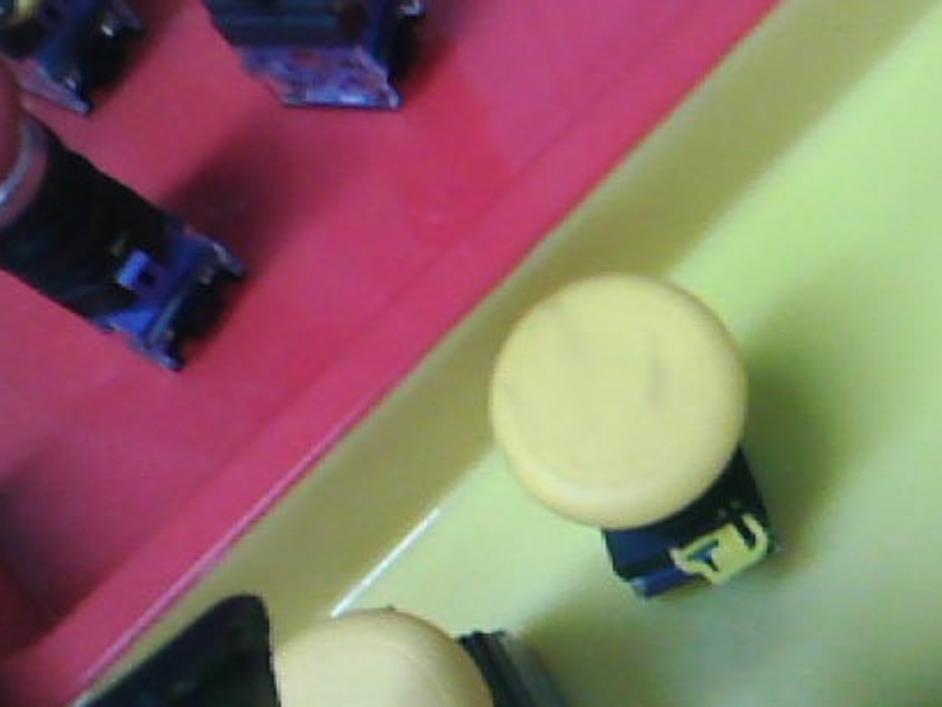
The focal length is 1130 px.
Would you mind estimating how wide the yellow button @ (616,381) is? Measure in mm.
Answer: 38 mm
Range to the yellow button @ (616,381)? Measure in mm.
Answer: 167 mm
